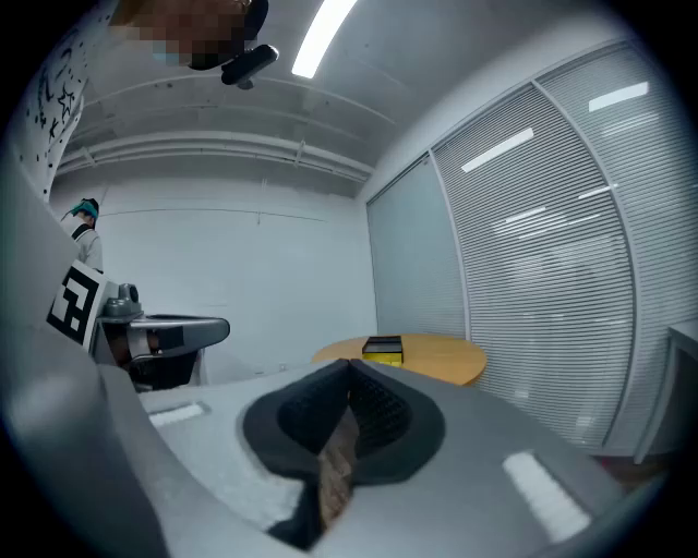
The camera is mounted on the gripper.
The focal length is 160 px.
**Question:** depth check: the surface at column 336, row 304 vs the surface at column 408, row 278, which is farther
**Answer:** the surface at column 336, row 304

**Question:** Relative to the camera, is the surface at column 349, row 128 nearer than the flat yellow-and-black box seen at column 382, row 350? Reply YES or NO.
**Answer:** NO

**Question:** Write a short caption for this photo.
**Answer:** Gripper's view of an office room

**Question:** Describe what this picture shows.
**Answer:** A wide-angle view over a gripper with black fingers shows a white-walled room with a rounded wooden table, glass panels with blinds, and a person off to the left.

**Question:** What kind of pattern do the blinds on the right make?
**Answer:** They make a pattern of thin, closely spaced horizontal lines.

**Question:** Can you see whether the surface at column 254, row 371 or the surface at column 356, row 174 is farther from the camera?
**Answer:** the surface at column 356, row 174

